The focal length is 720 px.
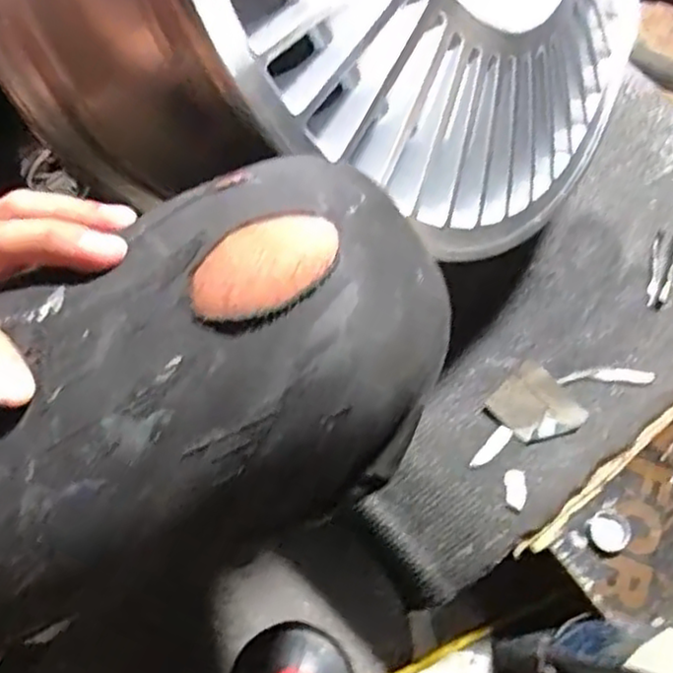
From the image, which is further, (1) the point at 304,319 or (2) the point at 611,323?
(2) the point at 611,323

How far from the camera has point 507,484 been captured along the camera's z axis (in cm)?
55.7

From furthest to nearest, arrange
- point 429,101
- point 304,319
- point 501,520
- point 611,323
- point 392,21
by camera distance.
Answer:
point 611,323, point 501,520, point 429,101, point 392,21, point 304,319

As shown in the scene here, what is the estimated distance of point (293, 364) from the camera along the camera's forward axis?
0.24m

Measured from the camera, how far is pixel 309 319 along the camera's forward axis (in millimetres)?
236

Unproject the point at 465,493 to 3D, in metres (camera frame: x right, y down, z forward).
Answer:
(0.101, 0.122, 0.561)

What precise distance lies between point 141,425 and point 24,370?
45 millimetres

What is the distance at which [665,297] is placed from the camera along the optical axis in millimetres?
621

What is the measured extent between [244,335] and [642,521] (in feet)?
1.49

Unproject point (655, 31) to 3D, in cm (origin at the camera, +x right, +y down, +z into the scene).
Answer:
(45.6, -43.6, 102.3)

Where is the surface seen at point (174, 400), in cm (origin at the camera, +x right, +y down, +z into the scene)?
(-5.4, 2.1, 24.0)

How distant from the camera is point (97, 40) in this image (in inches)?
15.24

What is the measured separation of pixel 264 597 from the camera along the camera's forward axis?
693mm

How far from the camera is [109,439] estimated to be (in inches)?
9.56

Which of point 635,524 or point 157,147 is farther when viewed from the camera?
point 635,524

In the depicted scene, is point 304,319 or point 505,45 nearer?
point 304,319

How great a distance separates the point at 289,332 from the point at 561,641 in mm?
436

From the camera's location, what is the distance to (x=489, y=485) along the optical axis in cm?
55.9

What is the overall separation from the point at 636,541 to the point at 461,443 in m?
0.15

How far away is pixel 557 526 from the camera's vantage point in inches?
21.92

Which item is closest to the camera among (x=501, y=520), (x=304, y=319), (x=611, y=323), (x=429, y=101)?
(x=304, y=319)

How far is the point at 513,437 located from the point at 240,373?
37.8cm

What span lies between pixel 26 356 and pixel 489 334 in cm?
42.0
